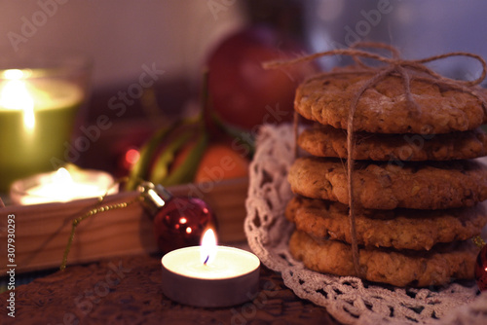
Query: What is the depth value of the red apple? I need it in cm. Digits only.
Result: 49.5
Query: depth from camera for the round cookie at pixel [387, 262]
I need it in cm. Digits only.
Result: 32.7
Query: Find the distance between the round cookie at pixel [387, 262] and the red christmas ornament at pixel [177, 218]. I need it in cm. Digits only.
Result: 9.6
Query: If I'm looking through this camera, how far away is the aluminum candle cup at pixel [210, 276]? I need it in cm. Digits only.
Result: 32.1
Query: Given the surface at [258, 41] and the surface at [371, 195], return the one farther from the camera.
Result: surface at [258, 41]
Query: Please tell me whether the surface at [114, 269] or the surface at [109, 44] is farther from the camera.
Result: surface at [109, 44]
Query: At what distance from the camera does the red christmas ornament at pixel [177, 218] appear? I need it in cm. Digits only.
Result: 36.0
